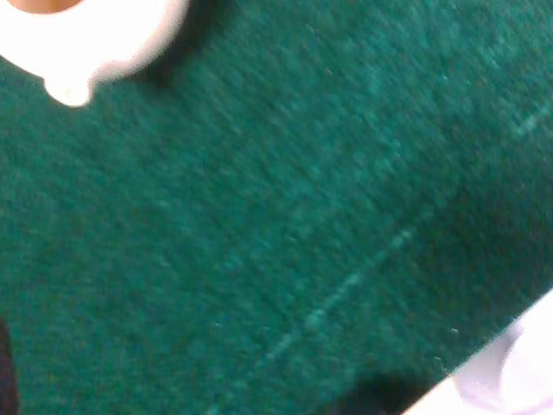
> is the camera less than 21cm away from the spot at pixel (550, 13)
No.
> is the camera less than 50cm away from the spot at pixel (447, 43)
Yes.
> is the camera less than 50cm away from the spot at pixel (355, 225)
Yes.
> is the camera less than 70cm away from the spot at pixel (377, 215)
Yes.
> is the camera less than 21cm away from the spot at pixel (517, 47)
No.
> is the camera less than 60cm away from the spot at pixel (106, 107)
Yes.
